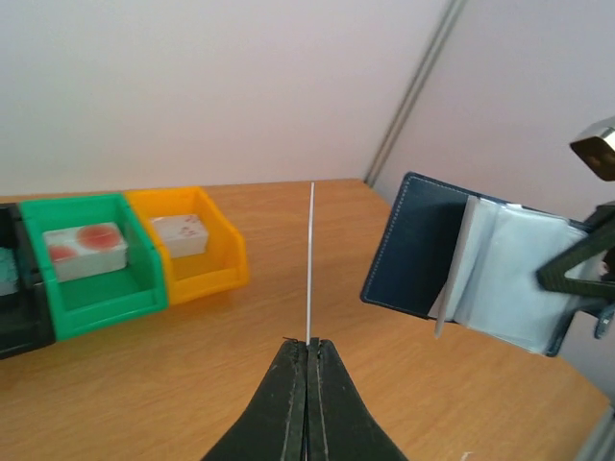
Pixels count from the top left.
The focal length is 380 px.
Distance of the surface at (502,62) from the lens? 75.2 centimetres
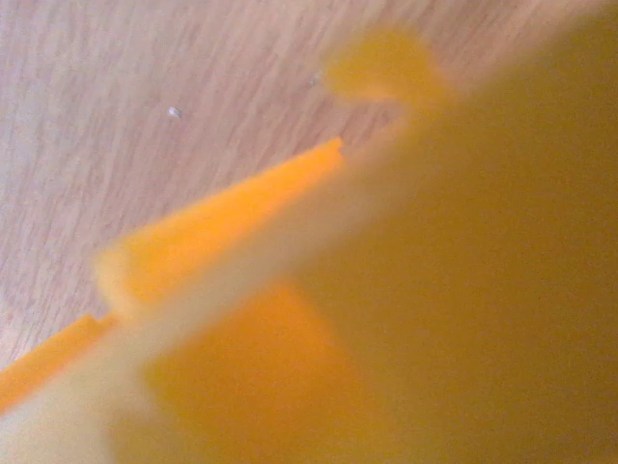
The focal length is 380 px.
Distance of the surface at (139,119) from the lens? 9.9 centimetres
